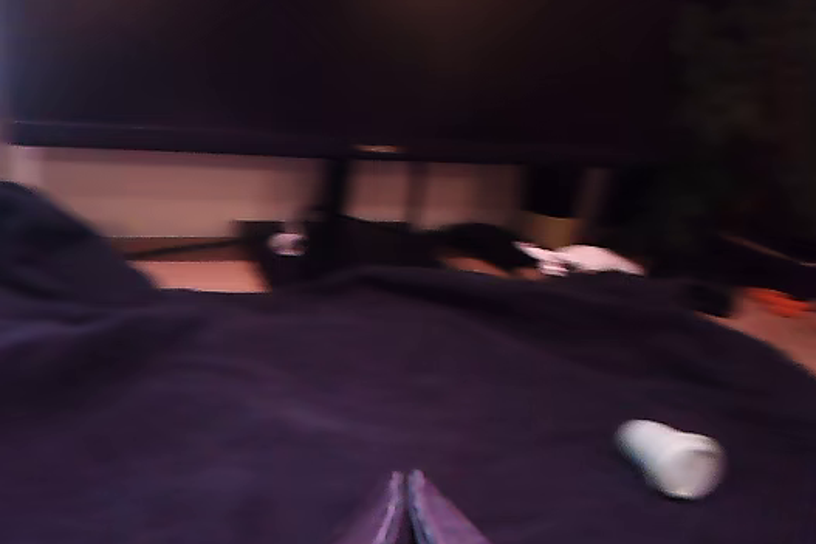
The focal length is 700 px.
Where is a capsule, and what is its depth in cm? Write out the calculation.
Pixel: (669, 457)
Edges: (659, 491), (677, 430)
Apparent size = √((677 − 659)² + (491 − 430)²) = 64 px
Physical size ≈ 3.3 cm
Depth = focal length × physical size / apparent size = 700 × 3.3 / 64 = 36.1 cm
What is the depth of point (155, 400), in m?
0.39
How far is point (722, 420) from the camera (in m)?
0.44
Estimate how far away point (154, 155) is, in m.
0.64
